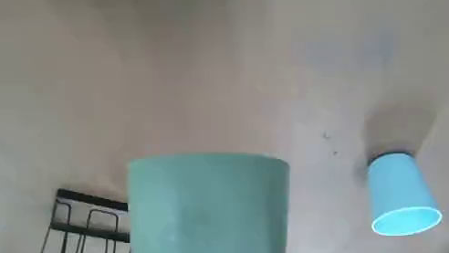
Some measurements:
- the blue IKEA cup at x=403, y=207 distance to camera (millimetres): 387
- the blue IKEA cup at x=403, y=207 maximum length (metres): 0.10
